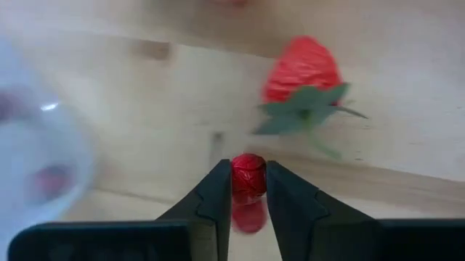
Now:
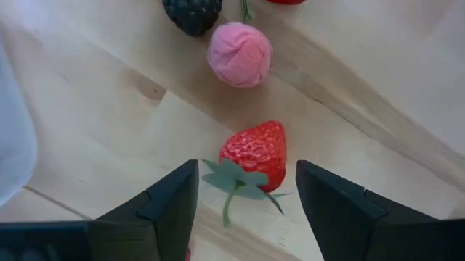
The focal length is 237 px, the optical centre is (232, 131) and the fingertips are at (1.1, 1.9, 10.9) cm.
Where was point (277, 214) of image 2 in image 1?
[339, 128]
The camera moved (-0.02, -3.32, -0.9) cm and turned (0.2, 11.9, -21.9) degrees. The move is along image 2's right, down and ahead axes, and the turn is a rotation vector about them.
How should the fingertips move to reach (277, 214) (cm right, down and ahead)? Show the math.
Same point in image 1: (339, 128)
Lens distortion: small
With the camera's turn undone = (339, 128) rotated by (-0.2, -11.9, 21.9) degrees = (279, 158)
Disparity in y = 158 − 214 = -56 px
Pixels from centre = 158 − 131 = 27 px
Depth = (focal length × move down − pixels from centre × move ahead) / disparity = (237 × (-3.32) − 27 × (-0.9)) / (-56) = (-786.84 − (-24.3)) / (-56) = -762.54 / (-56) = 13.6 cm
Right of the camera = (x − centre x) × depth / focal length = (277 − 232) × 13.6 / 237 = 2.6 cm
Down from the camera = (y − centre y) × depth / focal length = (214 − 131) × 13.6 / 237 = 4.8 cm
From the fingertips = (right, down, depth) − fingertips = (2.6, 4.8, 13.6) − (1.1, 1.9, 10.9) = (1.5, 2.9, 2.7) cm
Between the fingers? no
